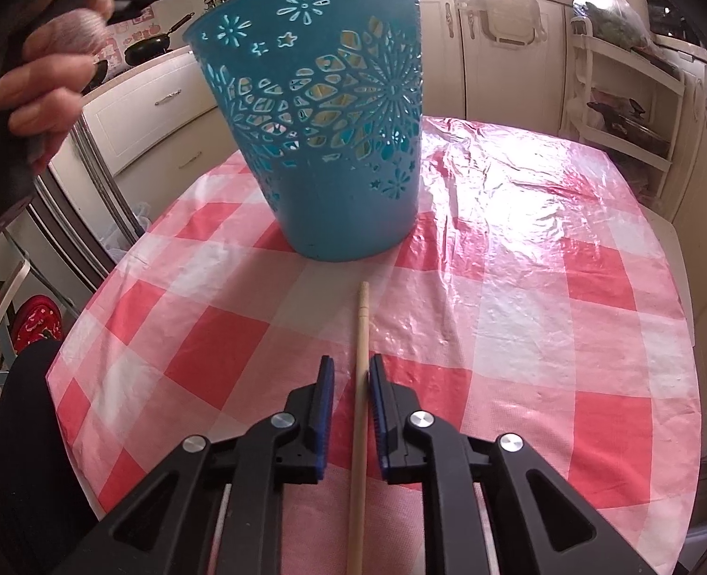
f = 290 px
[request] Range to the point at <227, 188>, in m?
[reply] 0.300 metres, roughly.
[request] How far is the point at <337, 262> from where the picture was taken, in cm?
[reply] It's about 19.2 centimetres away.
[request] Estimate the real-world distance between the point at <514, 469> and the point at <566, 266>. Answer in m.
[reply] The distance is about 0.156 metres.
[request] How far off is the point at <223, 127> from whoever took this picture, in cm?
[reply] Estimated at 129.7 centimetres.
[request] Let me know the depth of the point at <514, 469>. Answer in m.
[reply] It's 0.053 metres away.
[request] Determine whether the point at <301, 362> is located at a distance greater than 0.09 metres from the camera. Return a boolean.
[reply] true
